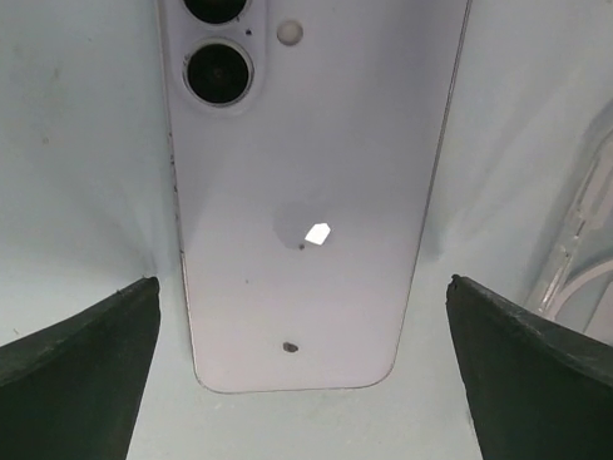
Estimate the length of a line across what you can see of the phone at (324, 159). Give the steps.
Physical size ≈ 7.3 cm
Endpoints: (172, 159), (436, 159)
Size in pixels = 436 - 172 = 264 px
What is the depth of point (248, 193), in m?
0.138
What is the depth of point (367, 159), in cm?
13.6
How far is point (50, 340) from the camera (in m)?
0.094
